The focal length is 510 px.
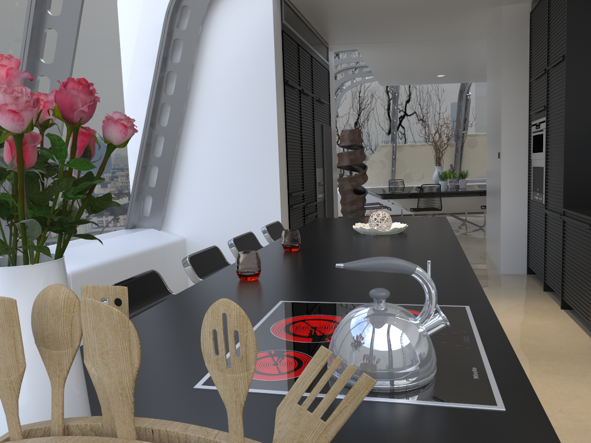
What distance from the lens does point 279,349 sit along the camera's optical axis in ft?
3.85

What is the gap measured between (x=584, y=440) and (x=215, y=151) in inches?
143

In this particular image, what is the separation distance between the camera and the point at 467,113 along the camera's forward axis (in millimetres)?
11833

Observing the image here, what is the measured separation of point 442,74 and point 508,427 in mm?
9624

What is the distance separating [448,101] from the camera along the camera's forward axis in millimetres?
12011

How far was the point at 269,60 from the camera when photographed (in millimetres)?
4577

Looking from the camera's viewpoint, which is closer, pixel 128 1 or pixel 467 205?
pixel 128 1

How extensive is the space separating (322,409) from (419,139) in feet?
40.9

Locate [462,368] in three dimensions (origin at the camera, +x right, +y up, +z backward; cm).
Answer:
(33, -30, -103)

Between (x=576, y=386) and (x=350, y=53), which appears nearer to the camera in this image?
(x=576, y=386)

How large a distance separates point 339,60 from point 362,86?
3.02m

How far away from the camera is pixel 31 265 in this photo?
76cm

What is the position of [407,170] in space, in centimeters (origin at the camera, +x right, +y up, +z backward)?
(276, 126, -1259)

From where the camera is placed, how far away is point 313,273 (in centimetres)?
200

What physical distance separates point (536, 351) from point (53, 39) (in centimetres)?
383

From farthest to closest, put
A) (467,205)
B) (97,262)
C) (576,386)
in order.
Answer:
1. (467,205)
2. (97,262)
3. (576,386)

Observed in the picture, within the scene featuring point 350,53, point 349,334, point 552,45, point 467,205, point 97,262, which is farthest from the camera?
point 467,205

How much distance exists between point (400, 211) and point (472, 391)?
1160cm

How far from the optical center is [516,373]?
1.00 m

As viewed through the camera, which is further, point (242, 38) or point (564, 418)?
point (242, 38)

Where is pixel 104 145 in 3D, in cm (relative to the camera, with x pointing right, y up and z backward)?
(-159, 63, -427)

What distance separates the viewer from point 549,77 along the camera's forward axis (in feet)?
15.2

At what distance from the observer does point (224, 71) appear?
470cm
